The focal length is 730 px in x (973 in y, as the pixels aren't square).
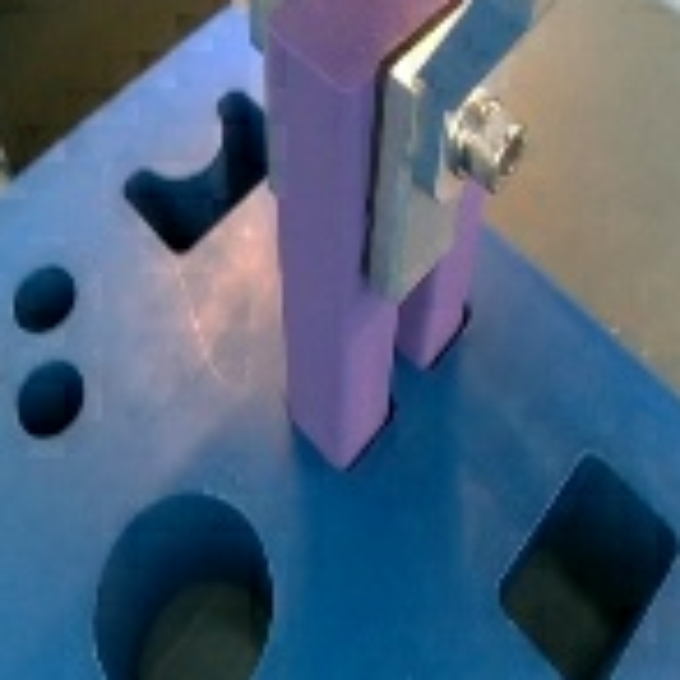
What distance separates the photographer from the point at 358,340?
0.538 ft

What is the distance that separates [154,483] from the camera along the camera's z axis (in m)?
0.185

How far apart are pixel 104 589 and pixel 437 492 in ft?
0.280

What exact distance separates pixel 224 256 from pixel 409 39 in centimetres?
10.3

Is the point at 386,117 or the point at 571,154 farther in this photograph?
the point at 571,154

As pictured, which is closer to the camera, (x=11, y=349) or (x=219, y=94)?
(x=11, y=349)

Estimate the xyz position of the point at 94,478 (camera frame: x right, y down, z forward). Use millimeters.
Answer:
(-64, 27, 185)

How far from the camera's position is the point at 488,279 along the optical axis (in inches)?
8.46

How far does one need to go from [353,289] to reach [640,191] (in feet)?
0.630

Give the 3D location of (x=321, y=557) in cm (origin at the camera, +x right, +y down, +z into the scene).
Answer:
(-0.5, 4.0, 17.8)

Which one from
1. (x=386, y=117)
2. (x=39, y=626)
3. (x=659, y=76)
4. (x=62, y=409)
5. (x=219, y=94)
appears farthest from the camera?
(x=659, y=76)

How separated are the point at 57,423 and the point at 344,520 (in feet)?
0.295

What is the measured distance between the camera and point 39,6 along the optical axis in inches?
10.19

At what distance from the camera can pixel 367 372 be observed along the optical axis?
0.175 meters

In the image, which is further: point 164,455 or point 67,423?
point 67,423

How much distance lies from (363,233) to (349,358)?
30 millimetres

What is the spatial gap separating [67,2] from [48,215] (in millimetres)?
80

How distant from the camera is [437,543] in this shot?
0.180 m

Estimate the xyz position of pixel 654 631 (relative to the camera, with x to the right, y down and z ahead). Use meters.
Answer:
(0.074, 0.052, 0.173)

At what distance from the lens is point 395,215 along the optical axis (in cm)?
13.3

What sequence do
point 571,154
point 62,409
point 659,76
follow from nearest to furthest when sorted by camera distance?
point 62,409
point 571,154
point 659,76

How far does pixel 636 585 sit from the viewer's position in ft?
0.674

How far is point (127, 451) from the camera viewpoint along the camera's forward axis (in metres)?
0.188
